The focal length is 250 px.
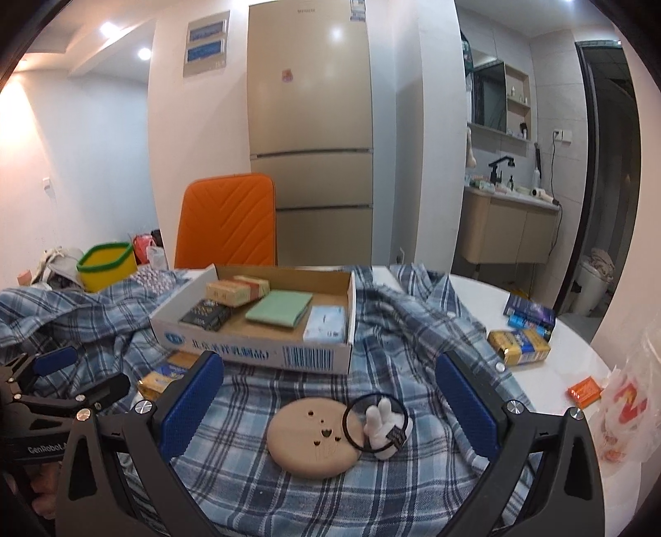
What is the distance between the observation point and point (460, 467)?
0.148 metres

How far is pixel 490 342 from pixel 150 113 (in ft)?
6.949

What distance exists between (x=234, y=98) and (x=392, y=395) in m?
1.698

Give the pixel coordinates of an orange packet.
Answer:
(585, 389)

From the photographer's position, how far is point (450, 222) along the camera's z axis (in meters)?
1.175

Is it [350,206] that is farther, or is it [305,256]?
[305,256]

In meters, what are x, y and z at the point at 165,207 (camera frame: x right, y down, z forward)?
(-1.187, -0.511, 1.503)

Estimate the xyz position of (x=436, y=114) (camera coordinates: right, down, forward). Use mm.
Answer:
(497, -767, 925)

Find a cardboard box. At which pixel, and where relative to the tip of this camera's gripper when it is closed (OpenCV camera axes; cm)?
[256, 349], offset (-7.5, 3.4, 10.9)

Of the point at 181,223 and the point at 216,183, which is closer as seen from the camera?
the point at 216,183

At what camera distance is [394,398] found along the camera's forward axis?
0.210 m

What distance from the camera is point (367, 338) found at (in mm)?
302

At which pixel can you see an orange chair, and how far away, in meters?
(227, 221), 0.669 meters

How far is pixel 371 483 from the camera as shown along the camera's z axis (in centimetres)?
15.1

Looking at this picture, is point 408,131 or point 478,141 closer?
point 408,131

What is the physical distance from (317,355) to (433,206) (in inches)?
44.45

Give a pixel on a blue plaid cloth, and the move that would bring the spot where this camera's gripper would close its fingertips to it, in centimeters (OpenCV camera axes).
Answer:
(412, 330), offset (9.5, 2.4, 15.1)

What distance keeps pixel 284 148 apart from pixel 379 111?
794mm

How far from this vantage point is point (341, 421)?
7.49 inches

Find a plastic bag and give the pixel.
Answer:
[627, 405]

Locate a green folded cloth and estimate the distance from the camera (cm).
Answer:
[280,310], 34.2 cm

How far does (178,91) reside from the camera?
1.115 meters

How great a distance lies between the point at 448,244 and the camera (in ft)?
4.044
